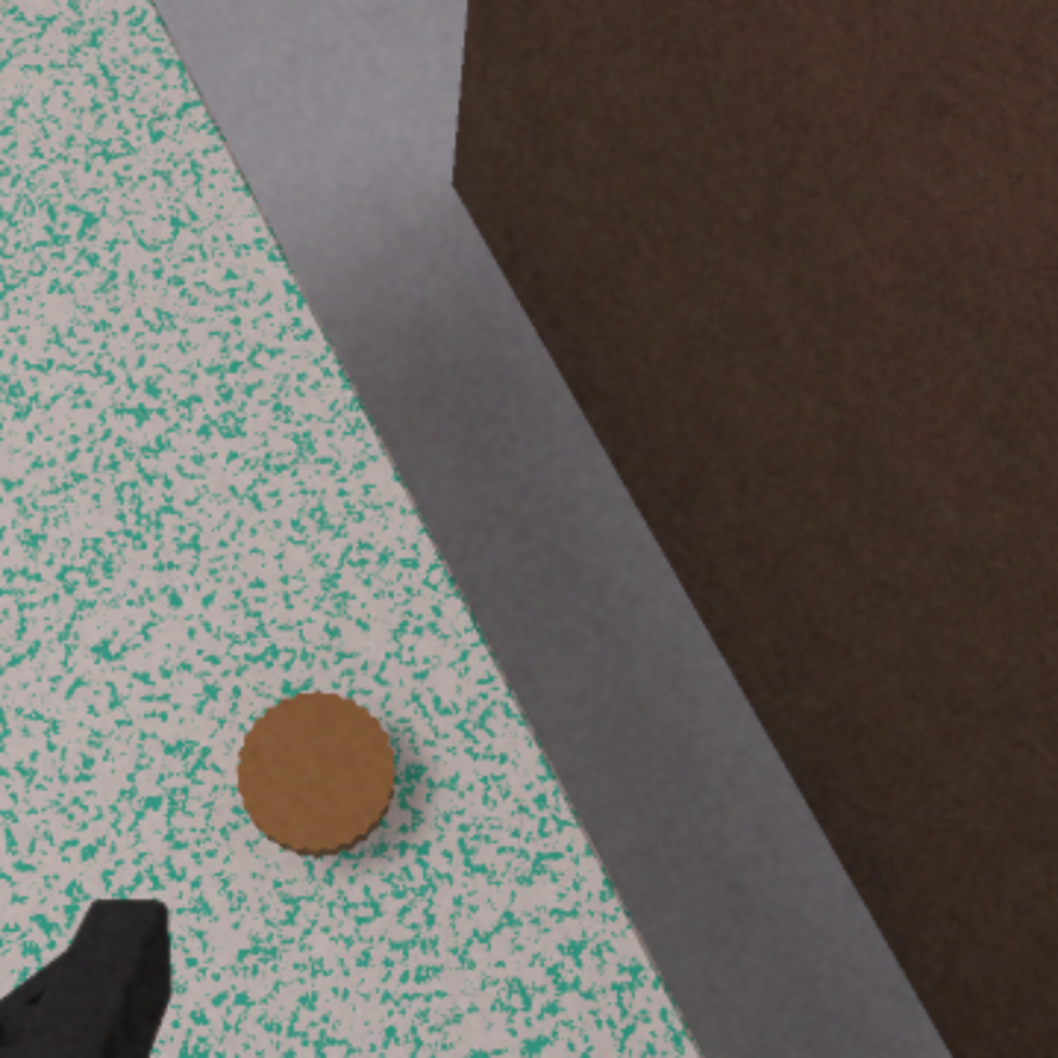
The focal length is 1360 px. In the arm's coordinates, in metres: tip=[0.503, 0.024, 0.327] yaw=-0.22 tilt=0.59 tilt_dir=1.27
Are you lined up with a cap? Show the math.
Cap: pixel (315, 774)
Going straight down, the gripper lands at: (473, 988)
Offset right in the picture ≈ -0.051 m
Offset up in the picture ≈ 0.061 m
Picture right, in the arm's axes = (cos(yaw), sin(yaw)) = (cos(-0.22), sin(-0.22)) = (0.976, -0.218)
Picture up, in the arm's axes = (-sin(yaw), cos(yaw)) = (0.218, 0.976)
Move = offset right × picture right + offset up × picture up = -0.051 × (0.976, -0.218) + 0.061 × (0.218, 0.976) = (-0.036, 0.071) m
New position = tip + move = (0.503, 0.024) + (-0.036, 0.071) = (0.467, 0.095) m
Distance to move = √((-0.036)² + 0.071²) = 0.080 m
Lined up (within 0.02 m)? 0.080 ≥ 0.02, so no
